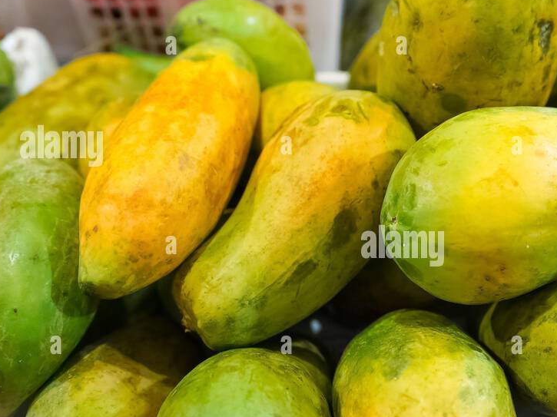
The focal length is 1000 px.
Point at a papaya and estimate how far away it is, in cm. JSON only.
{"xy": [543, 203], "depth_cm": 73.9}
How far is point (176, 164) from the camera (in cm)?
78.7
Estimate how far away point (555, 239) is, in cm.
75.1
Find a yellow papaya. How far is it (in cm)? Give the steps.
Position in the image: (168, 170)
Endpoints: (96, 296), (238, 47)
Apparent size = sqrt((238 - 96)^2 + (296 - 47)^2) = 287 px
True size: about 22.7 cm
Depth = focal length * true size / apparent size = 1000 * 22.7 / 287 = 79.1 cm
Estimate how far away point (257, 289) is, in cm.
79.7
